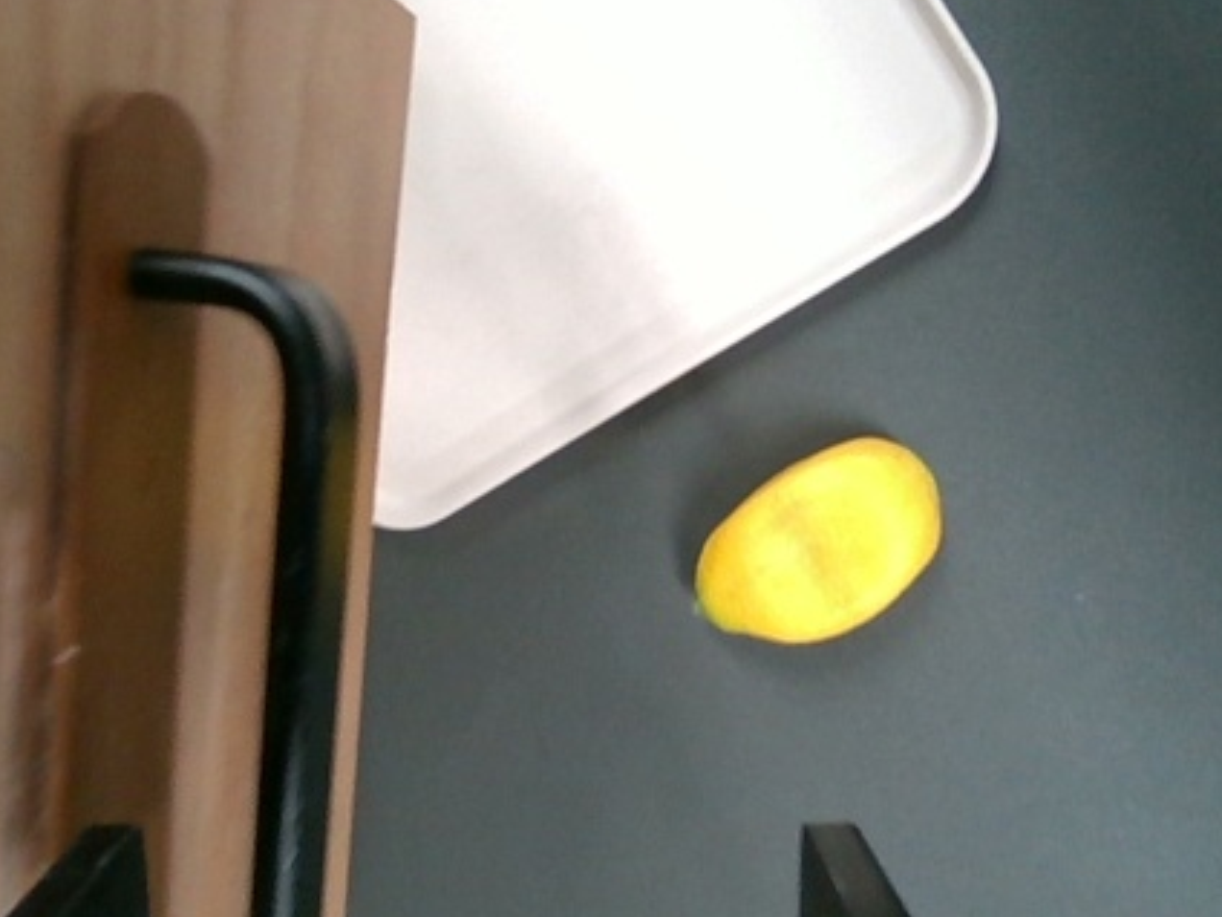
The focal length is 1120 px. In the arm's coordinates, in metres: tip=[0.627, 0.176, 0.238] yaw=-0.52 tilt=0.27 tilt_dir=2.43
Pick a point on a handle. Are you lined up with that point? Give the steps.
Handle: pixel (304, 722)
Where the gripper would land: (698, 552)
Error right in the image ≈ -0.015 m
Error up in the image ≈ 0.022 m (measured in the arm's xy plane; from this camera angle, the point appears below the landing spot)
Image right, in the arm's axes = (cos(yaw), sin(yaw)) = (cos(-0.52), sin(-0.52)) = (0.868, -0.497)
Image up, in the arm's axes = (-sin(yaw), cos(yaw)) = (0.497, 0.868)
Move = error right * image right + error up * image up = -0.015 * (0.868, -0.497) + 0.022 * (0.497, 0.868) = (-0.002, 0.027) m
Target = tip + move = (0.627, 0.176) + (-0.002, 0.027) = (0.625, 0.203) m
Distance to move = sqrt((-0.002)^2 + 0.027^2) = 0.027 m
Lined up (within 0.02 m)? 0.027 >= 0.02, so no
